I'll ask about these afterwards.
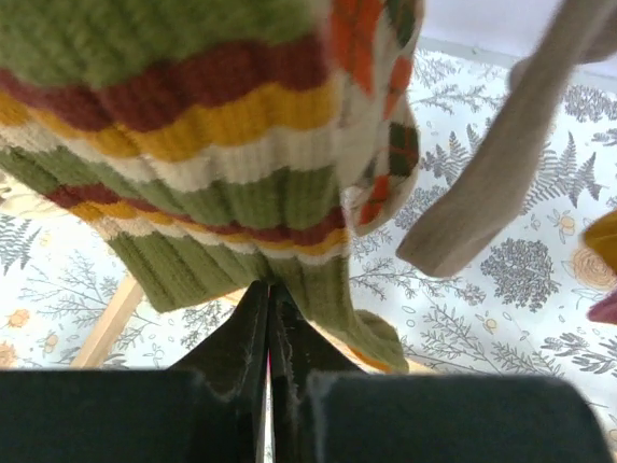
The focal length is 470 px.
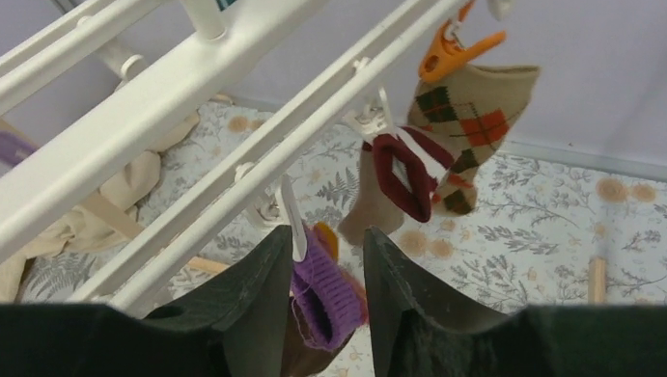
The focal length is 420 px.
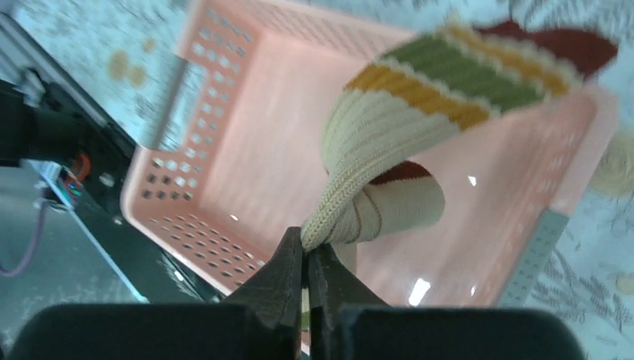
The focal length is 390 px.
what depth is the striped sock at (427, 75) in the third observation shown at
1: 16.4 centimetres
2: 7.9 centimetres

1: 16.4 centimetres

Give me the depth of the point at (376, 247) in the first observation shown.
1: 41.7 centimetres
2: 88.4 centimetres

1: 41.7 centimetres

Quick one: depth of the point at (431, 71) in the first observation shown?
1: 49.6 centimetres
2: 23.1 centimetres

1: 49.6 centimetres

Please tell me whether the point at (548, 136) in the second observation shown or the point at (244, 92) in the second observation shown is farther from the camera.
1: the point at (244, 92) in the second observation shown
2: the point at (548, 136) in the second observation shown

1: the point at (244, 92) in the second observation shown

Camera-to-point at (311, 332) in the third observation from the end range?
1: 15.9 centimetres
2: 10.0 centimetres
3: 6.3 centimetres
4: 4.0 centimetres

2: 10.0 centimetres

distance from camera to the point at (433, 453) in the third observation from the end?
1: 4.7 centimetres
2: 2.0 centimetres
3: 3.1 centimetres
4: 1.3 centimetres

3: 3.1 centimetres

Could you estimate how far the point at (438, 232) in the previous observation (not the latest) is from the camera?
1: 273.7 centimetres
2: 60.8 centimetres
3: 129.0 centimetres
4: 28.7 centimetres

2: 60.8 centimetres

